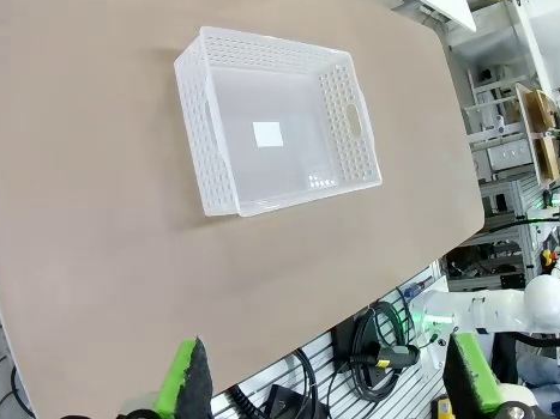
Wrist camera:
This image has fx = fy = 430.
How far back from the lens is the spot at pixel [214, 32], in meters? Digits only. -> 0.454
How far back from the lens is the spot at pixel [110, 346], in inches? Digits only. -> 15.4
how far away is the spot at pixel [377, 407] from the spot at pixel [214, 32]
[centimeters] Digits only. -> 82.5
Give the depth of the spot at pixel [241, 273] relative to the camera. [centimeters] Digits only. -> 52.0
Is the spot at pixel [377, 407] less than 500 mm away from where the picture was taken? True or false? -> false
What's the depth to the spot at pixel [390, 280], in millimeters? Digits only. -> 741
